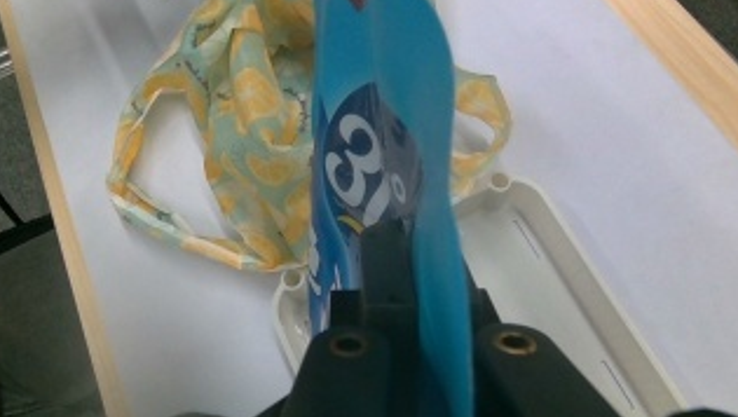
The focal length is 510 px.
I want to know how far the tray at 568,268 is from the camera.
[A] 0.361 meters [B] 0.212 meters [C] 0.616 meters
[A]

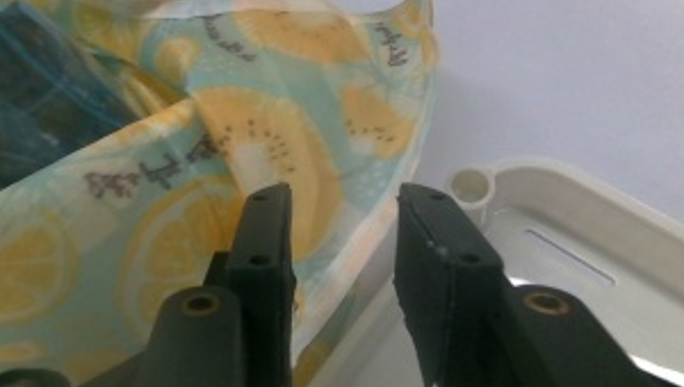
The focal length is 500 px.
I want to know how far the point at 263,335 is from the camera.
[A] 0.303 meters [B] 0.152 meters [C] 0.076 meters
[C]

